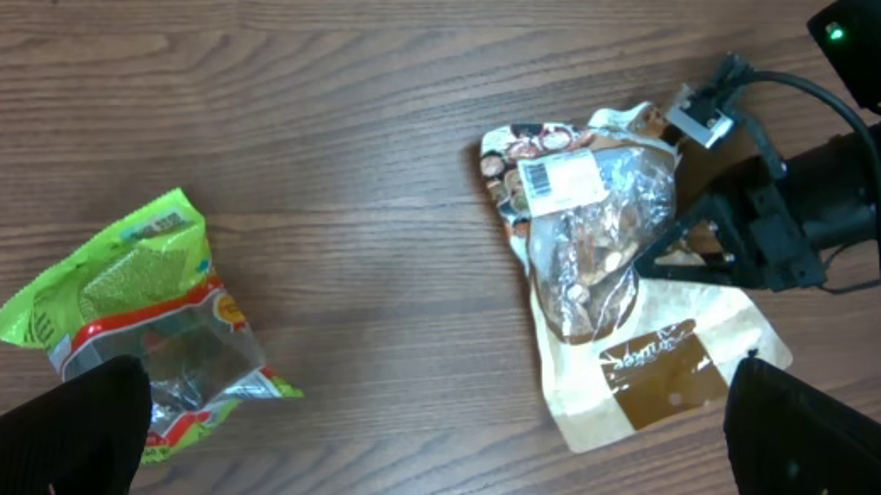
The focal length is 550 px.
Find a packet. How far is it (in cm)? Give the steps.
Pixel: (644, 339)
Edges: (566, 125), (681, 411)
Apparent size = √((681 − 566)² + (411 − 125)²) = 308 px
Real size ≈ 22.9 cm
Distance = focal length × real size ÷ apparent size = 550 × 22.9 ÷ 308 = 40.9 cm
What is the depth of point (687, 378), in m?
0.406
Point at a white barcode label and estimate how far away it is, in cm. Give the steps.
Pixel: (561, 177)
Edges: (523, 189), (599, 173)
Apparent size = √((599 − 523)² + (189 − 173)²) = 78 px
Real size ≈ 5.3 cm
Distance = focal length × real size ÷ apparent size = 550 × 5.3 ÷ 78 = 37.4 cm
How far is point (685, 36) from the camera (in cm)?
42.3
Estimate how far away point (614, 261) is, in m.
0.385
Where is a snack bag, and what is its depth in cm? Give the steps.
Pixel: (132, 300)
Edges: (76, 249), (184, 447)
Apparent size = √((184 − 76)² + (447 − 249)²) = 226 px
Real size ≈ 12.8 cm
Distance = focal length × real size ÷ apparent size = 550 × 12.8 ÷ 226 = 31.2 cm
